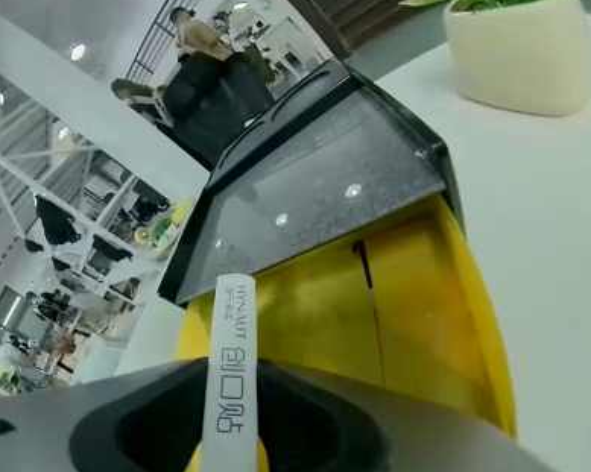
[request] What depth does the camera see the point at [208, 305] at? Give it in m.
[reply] Its depth is about 0.179 meters.
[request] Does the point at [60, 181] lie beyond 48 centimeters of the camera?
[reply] yes
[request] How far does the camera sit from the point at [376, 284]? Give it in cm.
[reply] Close to 14.0 centimeters.
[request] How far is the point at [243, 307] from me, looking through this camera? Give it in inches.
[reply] The camera is 4.1 inches from the point at [243, 307].
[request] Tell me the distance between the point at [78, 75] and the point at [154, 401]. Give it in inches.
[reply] Just about 69.7 inches.
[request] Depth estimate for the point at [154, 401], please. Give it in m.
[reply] It's 0.056 meters away.
